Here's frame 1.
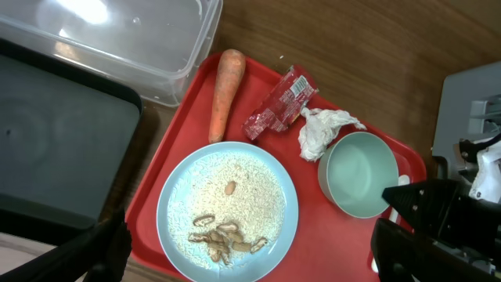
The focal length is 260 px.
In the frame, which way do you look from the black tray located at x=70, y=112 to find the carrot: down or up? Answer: up
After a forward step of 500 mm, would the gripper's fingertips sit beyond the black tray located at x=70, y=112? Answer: yes
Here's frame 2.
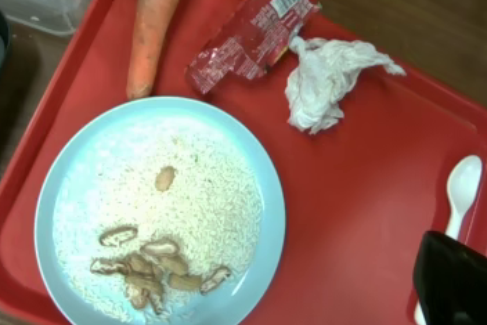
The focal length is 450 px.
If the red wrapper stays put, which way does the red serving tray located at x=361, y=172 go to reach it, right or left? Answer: left
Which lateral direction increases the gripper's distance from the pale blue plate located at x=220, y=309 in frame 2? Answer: left
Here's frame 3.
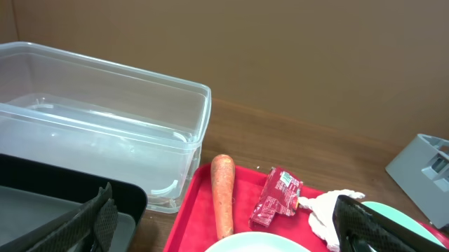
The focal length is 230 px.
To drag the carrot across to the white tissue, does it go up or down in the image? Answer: down
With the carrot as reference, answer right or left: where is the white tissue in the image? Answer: right
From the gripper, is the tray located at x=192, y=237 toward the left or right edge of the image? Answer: left
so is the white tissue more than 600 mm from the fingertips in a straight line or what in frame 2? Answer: no
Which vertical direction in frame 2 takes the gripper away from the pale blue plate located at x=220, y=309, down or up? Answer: up
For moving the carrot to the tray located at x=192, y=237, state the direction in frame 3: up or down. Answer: down
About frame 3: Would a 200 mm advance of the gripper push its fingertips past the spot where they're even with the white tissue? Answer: yes
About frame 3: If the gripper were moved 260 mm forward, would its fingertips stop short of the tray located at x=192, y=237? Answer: no
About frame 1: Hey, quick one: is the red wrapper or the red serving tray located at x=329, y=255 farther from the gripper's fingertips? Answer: red serving tray
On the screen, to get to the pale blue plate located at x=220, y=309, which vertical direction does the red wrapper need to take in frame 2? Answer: down
